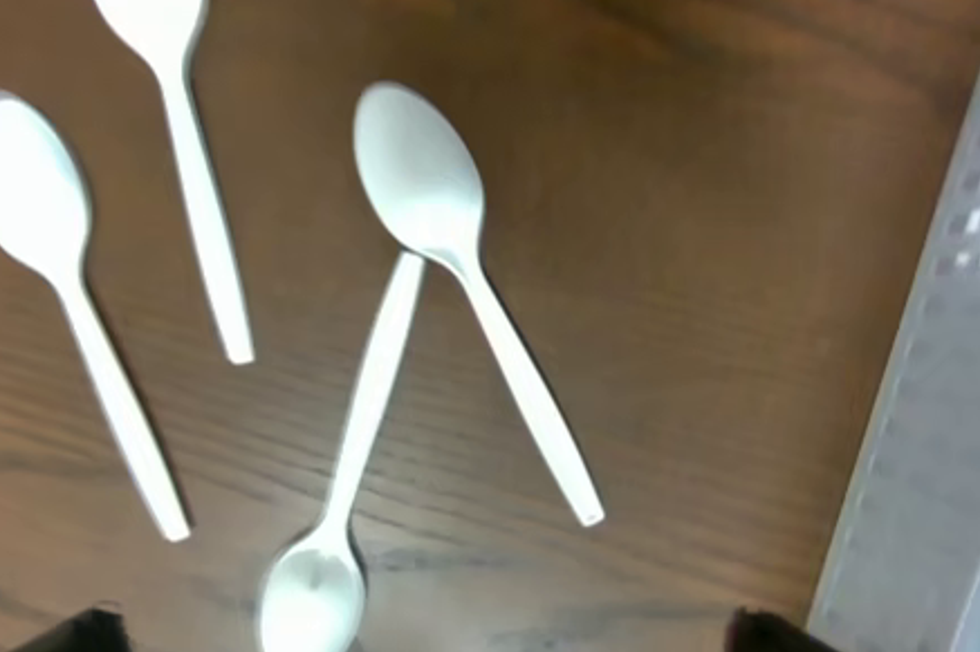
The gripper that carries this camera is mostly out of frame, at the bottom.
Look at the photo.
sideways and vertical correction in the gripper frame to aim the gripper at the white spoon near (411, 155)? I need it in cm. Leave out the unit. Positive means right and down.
[-0.2, -3.6]
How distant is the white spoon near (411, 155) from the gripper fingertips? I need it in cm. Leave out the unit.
18.8
